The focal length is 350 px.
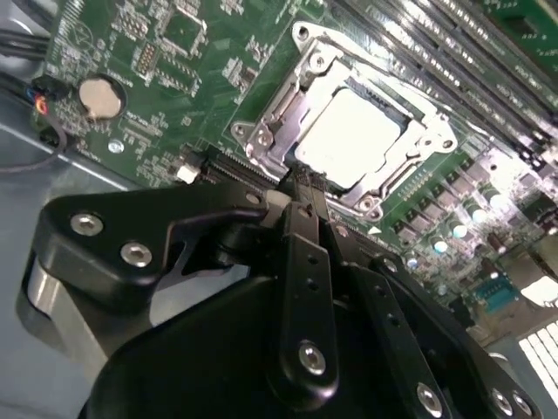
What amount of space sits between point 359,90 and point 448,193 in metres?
0.079

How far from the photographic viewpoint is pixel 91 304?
2.67 inches

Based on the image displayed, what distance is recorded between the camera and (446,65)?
0.157m

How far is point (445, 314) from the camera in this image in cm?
10.3

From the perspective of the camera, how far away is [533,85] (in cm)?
16.0

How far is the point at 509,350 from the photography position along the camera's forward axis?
0.215 m

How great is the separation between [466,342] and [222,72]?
14.6 centimetres

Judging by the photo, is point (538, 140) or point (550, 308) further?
point (550, 308)

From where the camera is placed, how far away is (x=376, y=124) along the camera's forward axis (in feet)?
0.554

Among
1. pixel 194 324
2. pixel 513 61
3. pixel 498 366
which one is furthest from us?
pixel 513 61

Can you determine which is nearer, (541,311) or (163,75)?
(163,75)

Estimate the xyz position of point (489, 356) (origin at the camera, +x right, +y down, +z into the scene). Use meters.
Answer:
(0.056, 0.039, 0.090)

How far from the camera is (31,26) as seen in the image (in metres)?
0.171

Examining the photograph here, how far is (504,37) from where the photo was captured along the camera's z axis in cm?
14.9

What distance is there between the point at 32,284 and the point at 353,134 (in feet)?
0.472

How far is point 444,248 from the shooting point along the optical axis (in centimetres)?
21.0

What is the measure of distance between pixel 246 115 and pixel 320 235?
8.3cm

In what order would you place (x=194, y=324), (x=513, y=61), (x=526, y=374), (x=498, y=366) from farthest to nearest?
1. (x=526, y=374)
2. (x=513, y=61)
3. (x=498, y=366)
4. (x=194, y=324)

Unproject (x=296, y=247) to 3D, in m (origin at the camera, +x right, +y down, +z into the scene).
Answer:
(0.005, 0.011, 0.095)

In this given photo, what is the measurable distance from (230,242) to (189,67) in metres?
0.101

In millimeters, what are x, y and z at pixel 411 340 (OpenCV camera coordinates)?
(31, 31, 79)

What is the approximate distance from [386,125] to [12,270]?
17.2 cm
